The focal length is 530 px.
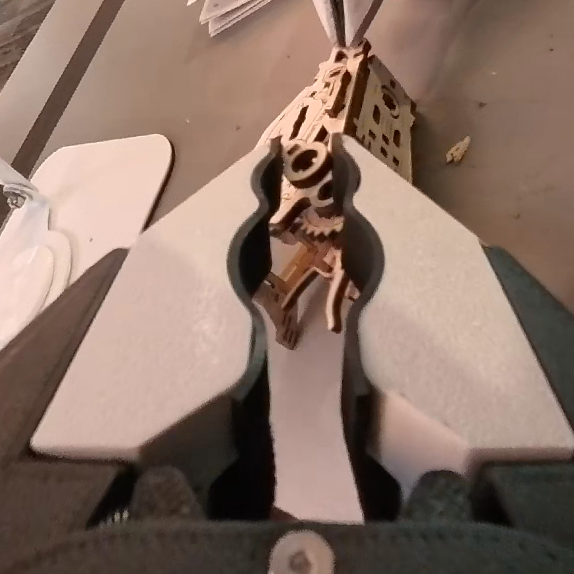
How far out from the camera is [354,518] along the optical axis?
17.3cm

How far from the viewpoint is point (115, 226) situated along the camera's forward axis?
311 mm

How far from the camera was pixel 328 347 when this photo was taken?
199mm

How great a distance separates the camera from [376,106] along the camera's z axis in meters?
0.180

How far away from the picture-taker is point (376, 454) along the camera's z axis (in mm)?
81

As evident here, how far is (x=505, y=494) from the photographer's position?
0.062m

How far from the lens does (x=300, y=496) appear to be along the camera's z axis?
0.186 meters

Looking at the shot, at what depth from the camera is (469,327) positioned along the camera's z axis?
0.080 m

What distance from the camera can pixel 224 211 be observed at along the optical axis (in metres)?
0.103

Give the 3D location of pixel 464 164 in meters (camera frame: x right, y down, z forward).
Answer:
(0.067, -0.047, 0.190)
